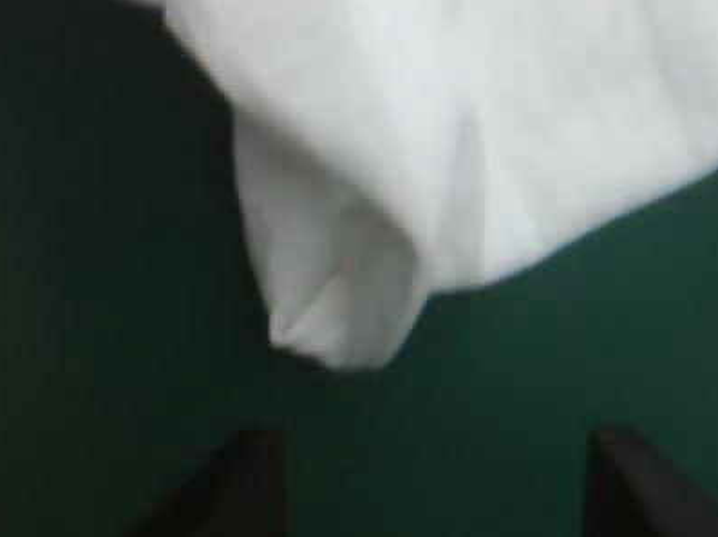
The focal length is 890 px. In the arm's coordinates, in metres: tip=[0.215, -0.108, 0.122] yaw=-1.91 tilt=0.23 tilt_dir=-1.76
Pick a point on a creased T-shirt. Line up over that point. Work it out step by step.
Creased T-shirt: pixel (471, 64)
Going straight down, the gripper lands at: (386, 357)
Gap right in the image: about 0.015 m
Gap up in the image: about 0.052 m
Image right, in the arm's axes = (cos(yaw), sin(yaw)) = (cos(-1.91), sin(-1.91)) = (-0.333, -0.943)
Image up, in the arm's axes = (-sin(yaw), cos(yaw)) = (0.943, -0.333)
Move = gap right * image right + gap up * image up = 0.015 * (-0.333, -0.943) + 0.052 * (0.943, -0.333) = (0.044, -0.031) m
Goal = tip + move = (0.215, -0.108) + (0.044, -0.031) = (0.259, -0.139) m
Distance to move = sqrt(0.044^2 + (-0.031)^2) = 0.054 m
Lined up before moving (within 0.02 m)? 0.054 >= 0.02, so no
